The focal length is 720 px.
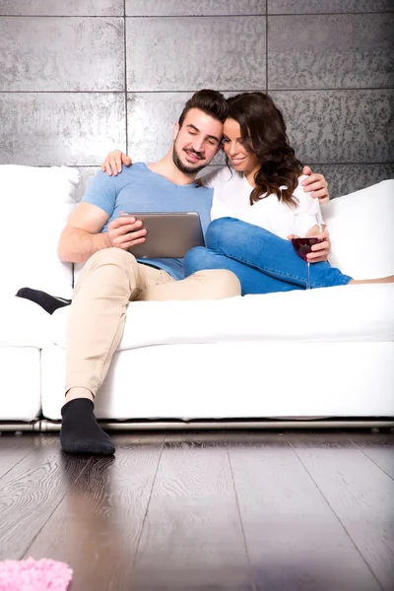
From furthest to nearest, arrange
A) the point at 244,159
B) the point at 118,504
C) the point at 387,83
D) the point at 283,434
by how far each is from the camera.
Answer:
the point at 387,83 > the point at 244,159 > the point at 283,434 > the point at 118,504

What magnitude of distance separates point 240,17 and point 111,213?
1.65 meters

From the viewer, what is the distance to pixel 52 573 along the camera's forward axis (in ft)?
3.46

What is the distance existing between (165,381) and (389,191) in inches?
56.9

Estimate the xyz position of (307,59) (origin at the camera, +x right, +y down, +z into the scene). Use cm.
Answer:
(62, -133, 408)

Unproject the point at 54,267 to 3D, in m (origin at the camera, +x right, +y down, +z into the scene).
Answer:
(-0.60, -0.12, 3.06)

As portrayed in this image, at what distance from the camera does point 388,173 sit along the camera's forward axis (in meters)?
4.15

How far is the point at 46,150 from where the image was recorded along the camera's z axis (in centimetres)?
410

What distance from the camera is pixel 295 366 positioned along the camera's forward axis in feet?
7.64

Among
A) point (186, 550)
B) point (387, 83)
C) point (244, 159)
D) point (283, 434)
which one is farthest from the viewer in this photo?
point (387, 83)

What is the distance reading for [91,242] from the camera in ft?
9.52

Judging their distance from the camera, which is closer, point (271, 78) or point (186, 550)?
point (186, 550)

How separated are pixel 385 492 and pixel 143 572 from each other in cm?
68

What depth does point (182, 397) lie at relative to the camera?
2.32 m

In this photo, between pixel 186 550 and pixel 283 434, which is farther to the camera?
pixel 283 434

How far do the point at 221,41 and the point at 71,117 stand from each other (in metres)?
0.94

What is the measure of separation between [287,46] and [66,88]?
1.26 m

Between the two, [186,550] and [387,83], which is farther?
[387,83]

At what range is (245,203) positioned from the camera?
9.91ft

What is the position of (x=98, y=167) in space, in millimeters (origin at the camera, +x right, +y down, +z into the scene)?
(-558, -727, 4129)

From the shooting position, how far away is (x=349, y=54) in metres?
4.07

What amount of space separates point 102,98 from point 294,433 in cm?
252

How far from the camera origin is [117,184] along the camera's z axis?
3131mm
